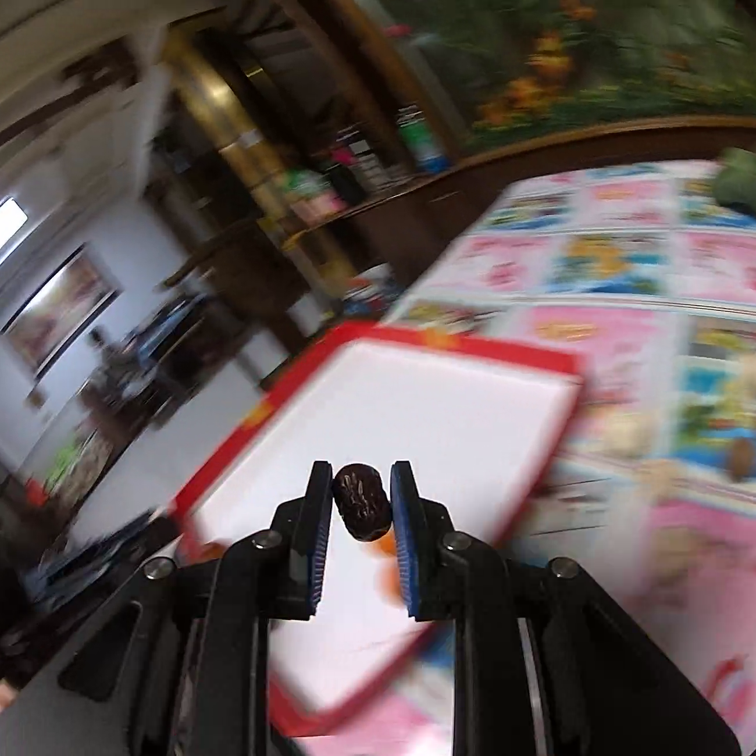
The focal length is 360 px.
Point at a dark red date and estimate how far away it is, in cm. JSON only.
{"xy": [361, 507], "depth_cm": 11.2}
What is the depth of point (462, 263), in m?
0.407
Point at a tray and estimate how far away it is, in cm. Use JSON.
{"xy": [421, 407], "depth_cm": 26.0}
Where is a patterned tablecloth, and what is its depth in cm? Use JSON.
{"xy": [653, 274], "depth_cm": 21.8}
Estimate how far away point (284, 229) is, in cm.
217.2
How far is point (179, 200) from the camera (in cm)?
366.0
